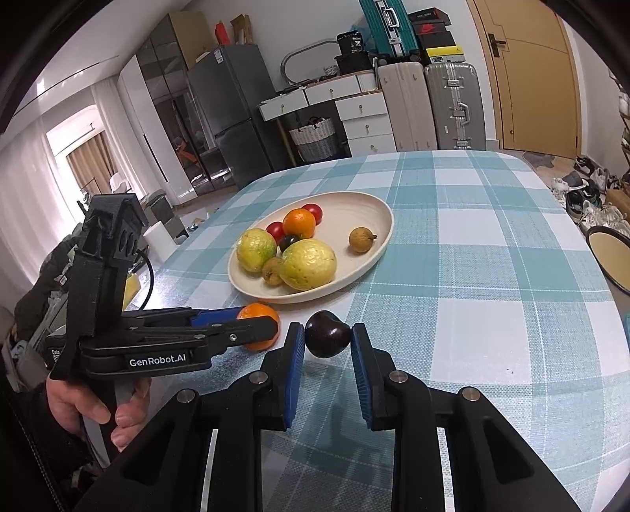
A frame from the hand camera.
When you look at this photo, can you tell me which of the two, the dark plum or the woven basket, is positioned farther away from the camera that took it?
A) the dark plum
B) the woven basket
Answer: B
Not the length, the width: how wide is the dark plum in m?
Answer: 0.03 meters
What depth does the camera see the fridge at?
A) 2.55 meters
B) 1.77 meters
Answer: B
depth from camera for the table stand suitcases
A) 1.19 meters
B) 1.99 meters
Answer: A
